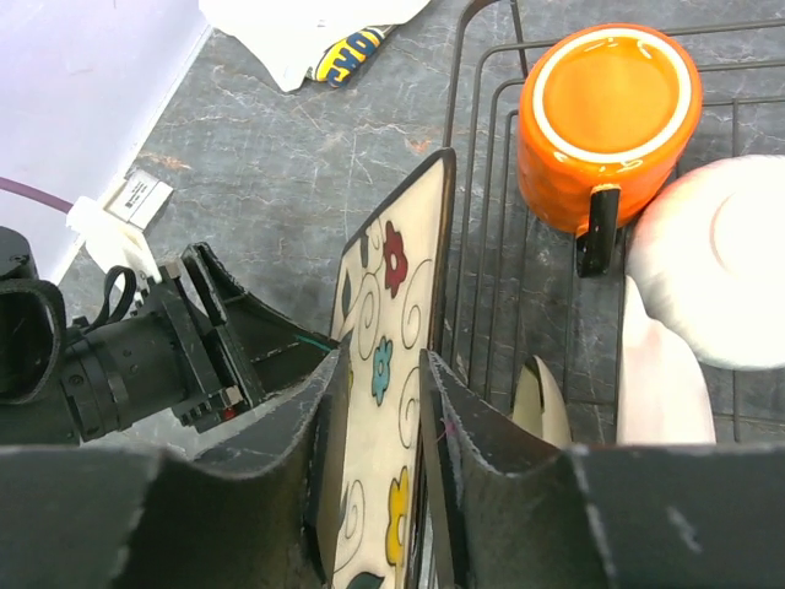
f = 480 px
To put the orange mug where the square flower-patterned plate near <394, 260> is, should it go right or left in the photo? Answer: Left.
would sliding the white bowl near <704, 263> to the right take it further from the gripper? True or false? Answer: True.
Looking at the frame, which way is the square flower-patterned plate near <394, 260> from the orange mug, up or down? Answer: Down.
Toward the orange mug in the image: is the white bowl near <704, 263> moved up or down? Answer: Up.
